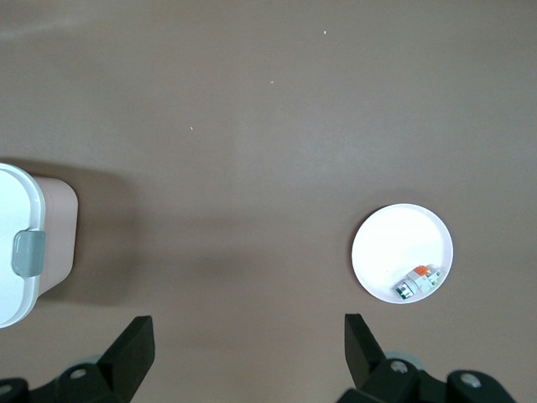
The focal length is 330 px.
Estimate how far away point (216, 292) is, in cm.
61.1
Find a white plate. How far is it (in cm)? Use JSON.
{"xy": [401, 237], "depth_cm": 59.9}
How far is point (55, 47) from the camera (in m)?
0.58
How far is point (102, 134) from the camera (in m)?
0.59
